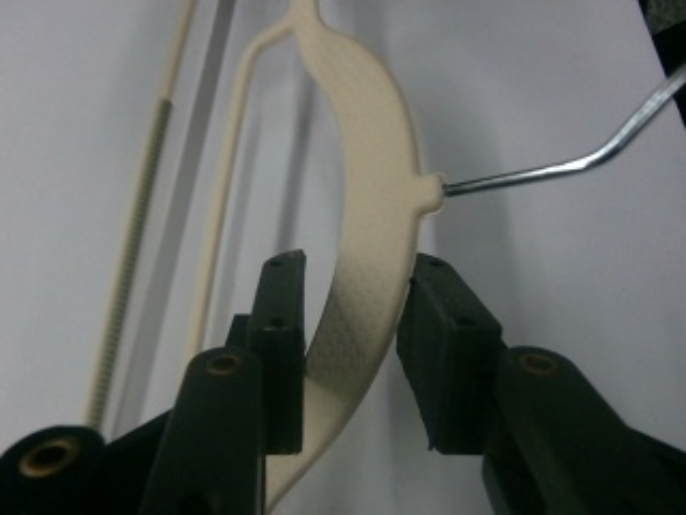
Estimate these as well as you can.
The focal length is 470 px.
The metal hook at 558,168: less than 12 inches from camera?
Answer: Yep
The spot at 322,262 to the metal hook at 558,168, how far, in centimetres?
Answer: About 7.3 centimetres, straight-line.
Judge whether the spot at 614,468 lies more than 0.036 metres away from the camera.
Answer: Yep
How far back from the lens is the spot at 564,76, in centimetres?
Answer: Somewhere near 13.9 centimetres.
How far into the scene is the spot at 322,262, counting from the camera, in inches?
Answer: Estimated at 5.9 inches.
